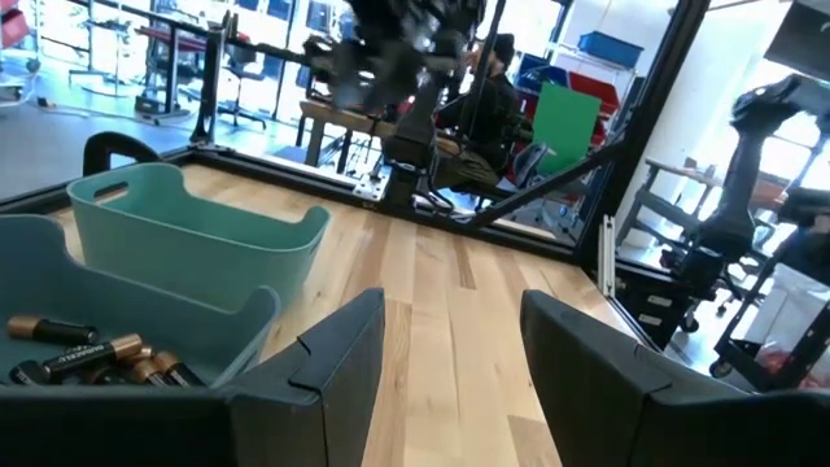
Q: how far r the fingers from the dark copper-ended battery at x=33, y=328
A: 0.306 m
Q: Given the gripper's current pointing direction, how far ahead of the fingertips is the teal plastic bin at x=169, y=239?
A: 0.208 m
Q: So is the teal plastic bin at x=169, y=239 left of the fingers, or right of them?
A: left
